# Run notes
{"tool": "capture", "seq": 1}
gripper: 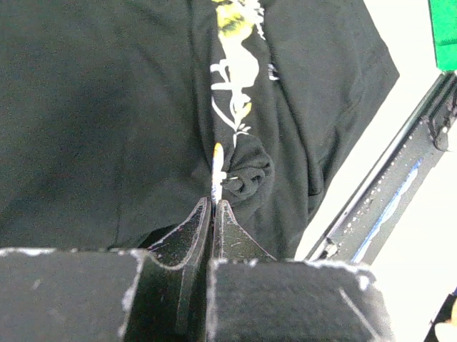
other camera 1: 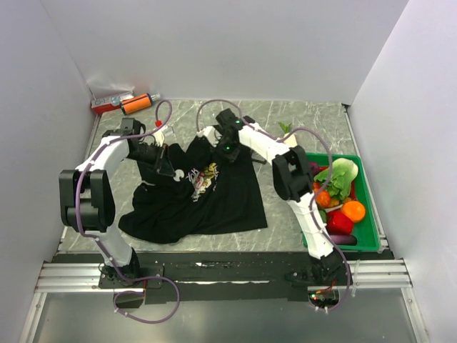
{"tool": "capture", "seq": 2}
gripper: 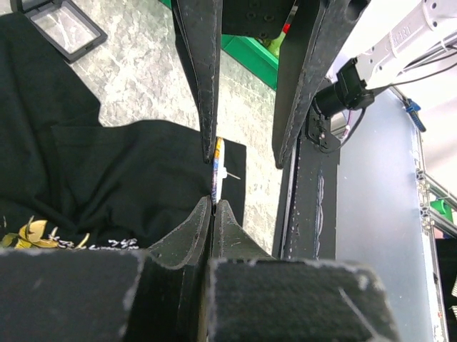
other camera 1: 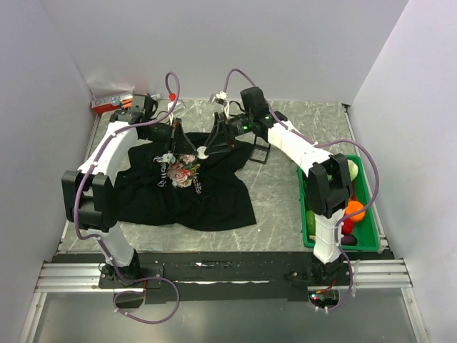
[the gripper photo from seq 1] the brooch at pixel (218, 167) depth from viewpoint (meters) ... 0.15
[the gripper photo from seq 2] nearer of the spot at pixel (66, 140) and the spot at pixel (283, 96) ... spot at pixel (283, 96)
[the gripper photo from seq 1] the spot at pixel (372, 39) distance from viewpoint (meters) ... 0.35
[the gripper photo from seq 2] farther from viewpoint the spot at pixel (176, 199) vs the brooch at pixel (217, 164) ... spot at pixel (176, 199)
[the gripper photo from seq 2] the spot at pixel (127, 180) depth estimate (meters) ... 0.34
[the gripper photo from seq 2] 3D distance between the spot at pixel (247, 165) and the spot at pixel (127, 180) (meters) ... 0.20
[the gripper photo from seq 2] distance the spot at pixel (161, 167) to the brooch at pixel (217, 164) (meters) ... 0.25
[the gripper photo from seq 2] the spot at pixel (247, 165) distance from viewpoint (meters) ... 0.47
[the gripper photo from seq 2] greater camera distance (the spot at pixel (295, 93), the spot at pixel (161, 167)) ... spot at pixel (161, 167)
